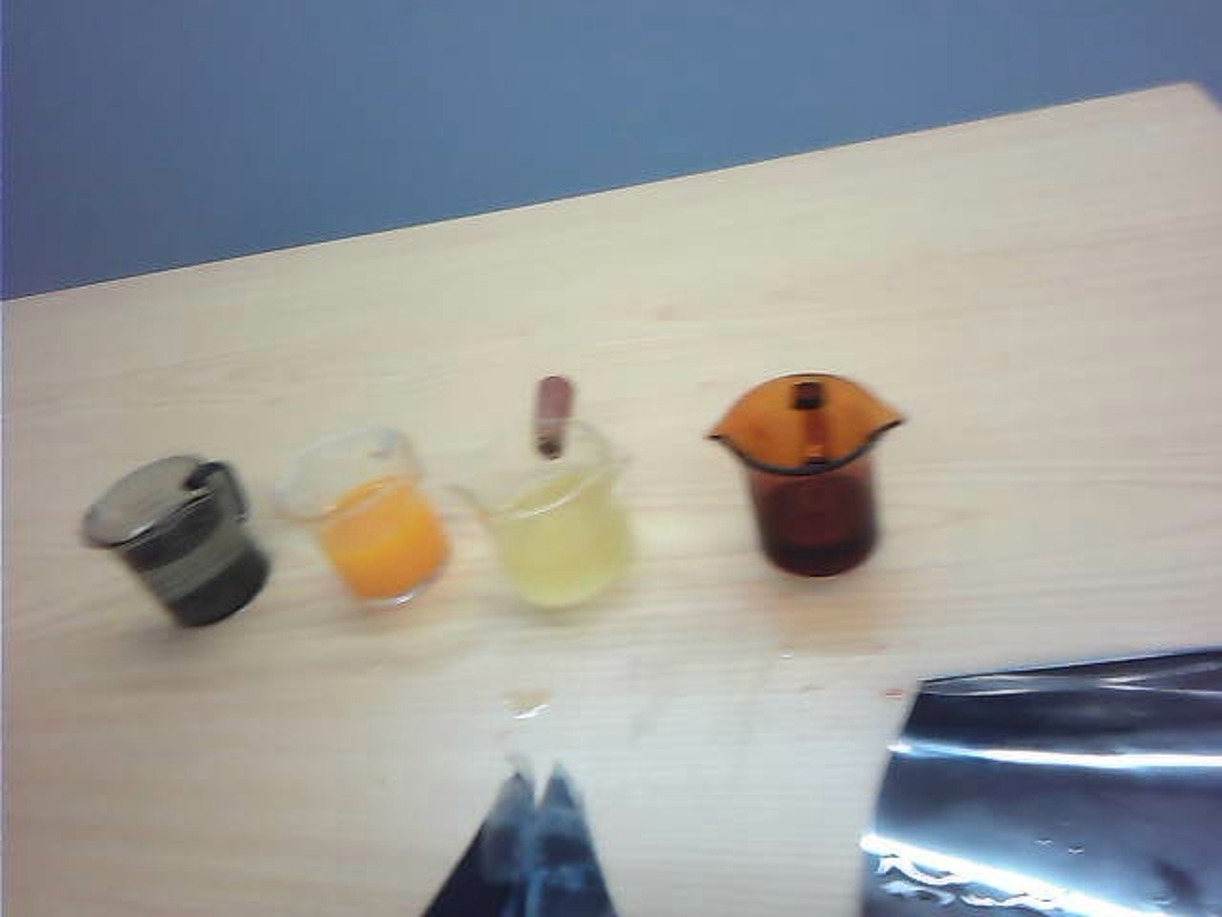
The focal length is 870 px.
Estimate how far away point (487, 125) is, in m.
0.665
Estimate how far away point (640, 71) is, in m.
0.627
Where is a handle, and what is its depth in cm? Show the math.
Position in the image: (214, 476)
Edge pixels: (196, 468), (248, 501)
Span in pixels = sqrt((248 - 196)^2 + (501 - 468)^2) = 62 px
Actual span ≈ 3.2 cm
Depth = focal length * actual span / span in pixels = 870 * 3.2 / 62 = 44.9 cm
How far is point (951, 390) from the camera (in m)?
0.412
